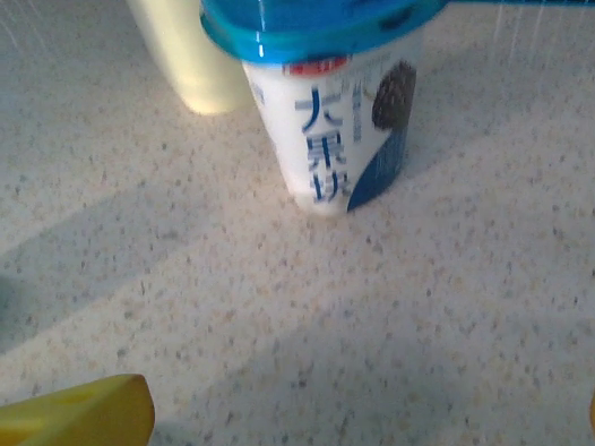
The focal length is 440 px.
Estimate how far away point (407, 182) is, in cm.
23.4
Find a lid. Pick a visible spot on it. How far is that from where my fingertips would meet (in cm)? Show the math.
Where the fingertips would meet: at (370, 397), depth ~ 9.3 cm
Lid: at (273, 8), depth ~ 14.1 cm
Forward = object depth - fingertip depth = 14.1 - 9.3 = 4.8 cm
Right of the fingertips ~ -3.0 cm
Down from the fingertips ~ -10.6 cm
Distance = sqrt(forward**2 + right**2 + down**2) = sqrt(4.8**2 + (-3.0)**2 + (-10.6)**2) = 12.0 cm
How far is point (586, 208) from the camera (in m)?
0.216
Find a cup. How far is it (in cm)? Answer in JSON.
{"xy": [328, 48], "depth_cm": 13.8}
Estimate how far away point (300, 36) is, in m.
0.136
